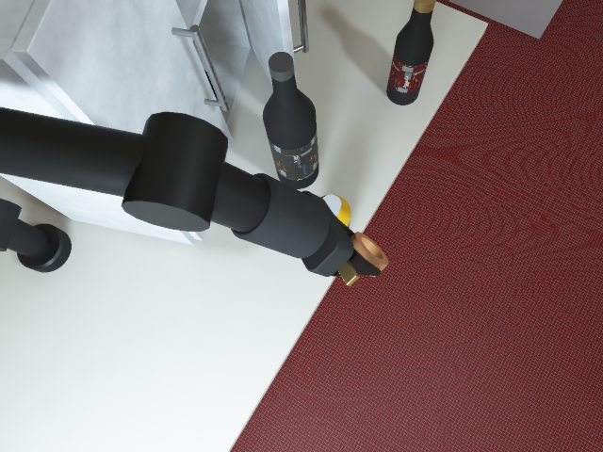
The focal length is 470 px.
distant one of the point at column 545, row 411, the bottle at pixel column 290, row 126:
The point at column 545, row 411
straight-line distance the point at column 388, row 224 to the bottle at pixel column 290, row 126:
103.1 cm
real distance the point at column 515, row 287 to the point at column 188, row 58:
130.8 cm
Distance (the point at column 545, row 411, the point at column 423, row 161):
88.5 cm
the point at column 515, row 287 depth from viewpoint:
151.7 cm
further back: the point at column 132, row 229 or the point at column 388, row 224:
The point at column 388, row 224
